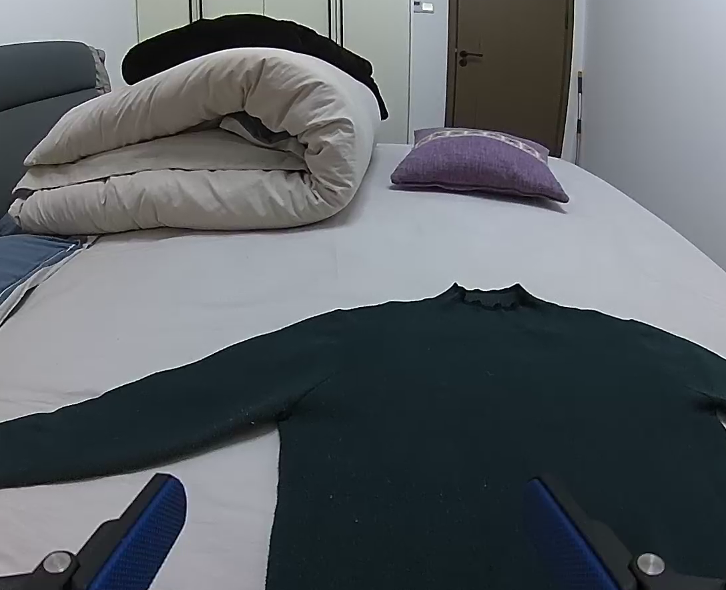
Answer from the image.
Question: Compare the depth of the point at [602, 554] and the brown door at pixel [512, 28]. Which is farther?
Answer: The brown door at pixel [512, 28].

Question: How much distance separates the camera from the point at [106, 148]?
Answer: Around 75.3 centimeters.

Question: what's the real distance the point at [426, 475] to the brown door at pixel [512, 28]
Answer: Around 312.4 centimeters.

